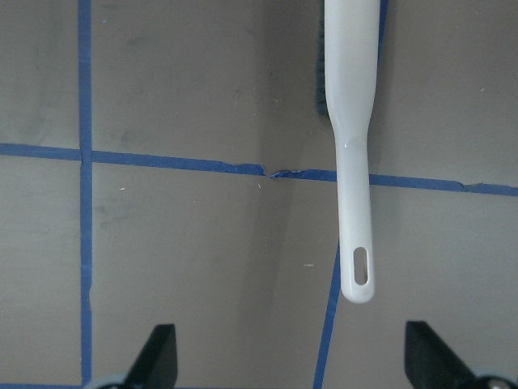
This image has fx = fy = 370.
Q1. Camera view: the white brush handle left or right of the gripper?
A. left B. right
A1. B

Q2. In the wrist-mounted camera's frame, is an up or a down shift needed to point at the white brush handle?
A. up B. down
A2. A

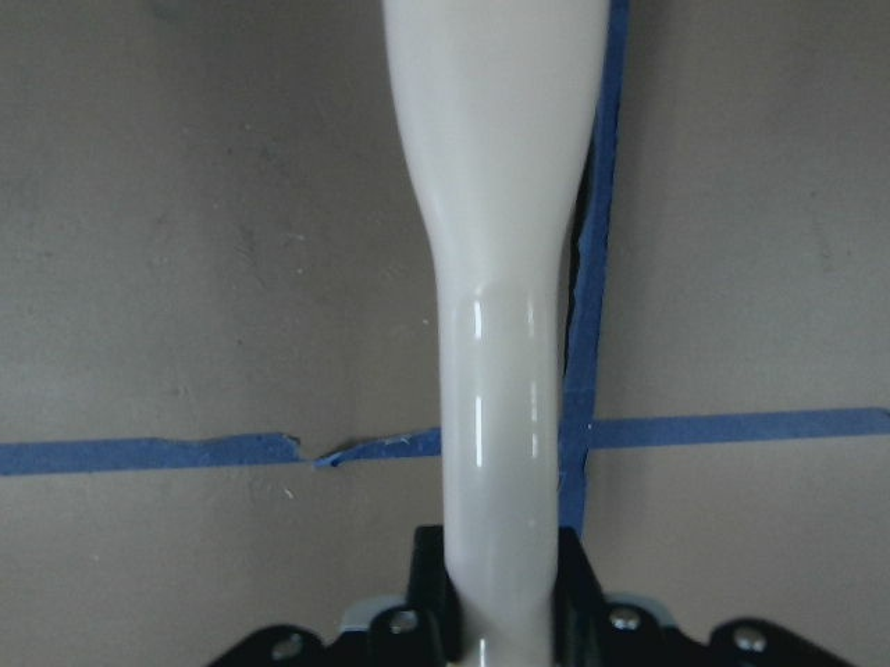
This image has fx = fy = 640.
Q3. In the wrist-mounted camera's frame, is an up or a down shift needed to point at the white brush handle?
A. down B. up
A3. B

